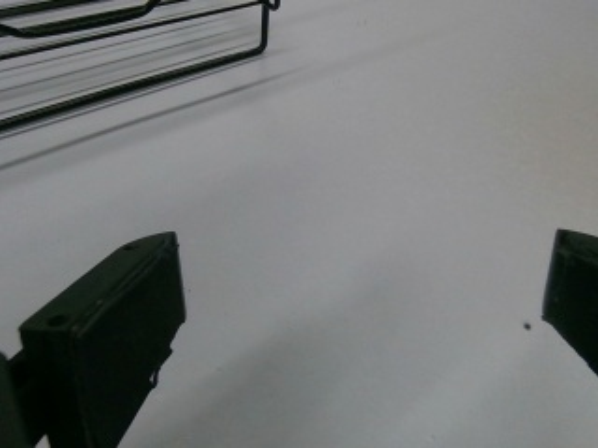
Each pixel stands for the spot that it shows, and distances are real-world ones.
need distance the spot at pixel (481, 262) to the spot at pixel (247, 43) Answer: About 197mm, straight-line.
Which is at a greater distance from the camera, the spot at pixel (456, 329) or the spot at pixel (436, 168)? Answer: Looks like the spot at pixel (436, 168).
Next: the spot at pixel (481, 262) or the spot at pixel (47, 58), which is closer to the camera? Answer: The nearer one is the spot at pixel (481, 262).
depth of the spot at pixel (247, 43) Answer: Roughly 263mm.
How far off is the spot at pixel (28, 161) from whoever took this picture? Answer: Maybe 189mm.
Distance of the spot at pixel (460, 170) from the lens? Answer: Roughly 203mm.
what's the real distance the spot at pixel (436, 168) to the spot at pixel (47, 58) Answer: Around 226mm.
